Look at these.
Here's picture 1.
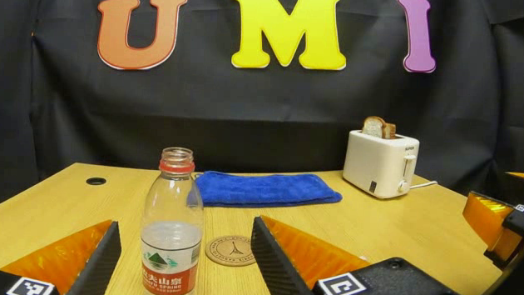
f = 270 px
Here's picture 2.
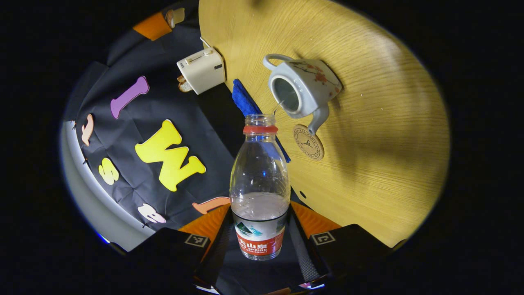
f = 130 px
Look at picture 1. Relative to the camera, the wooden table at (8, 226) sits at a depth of 0.272 metres.
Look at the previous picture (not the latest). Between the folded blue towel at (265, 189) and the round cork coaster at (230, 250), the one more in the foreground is the round cork coaster.
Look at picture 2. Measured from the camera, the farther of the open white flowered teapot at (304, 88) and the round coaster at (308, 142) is the round coaster.
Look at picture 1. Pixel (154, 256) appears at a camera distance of 0.194 metres.
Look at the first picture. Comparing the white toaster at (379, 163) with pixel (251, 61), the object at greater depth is pixel (251, 61).
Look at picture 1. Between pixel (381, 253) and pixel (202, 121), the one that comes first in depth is pixel (381, 253).
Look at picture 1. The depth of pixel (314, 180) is 0.644 metres.
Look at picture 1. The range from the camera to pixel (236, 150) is 0.731 metres.
